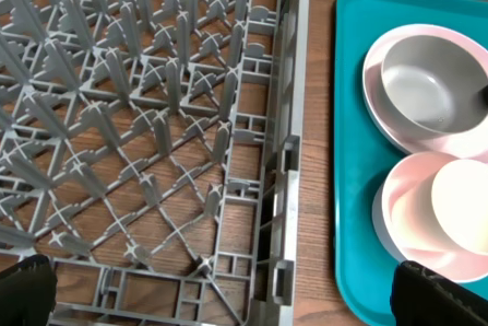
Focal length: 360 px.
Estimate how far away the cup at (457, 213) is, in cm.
29.7
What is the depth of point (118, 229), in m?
0.328
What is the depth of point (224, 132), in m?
0.290
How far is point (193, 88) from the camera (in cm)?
37.7
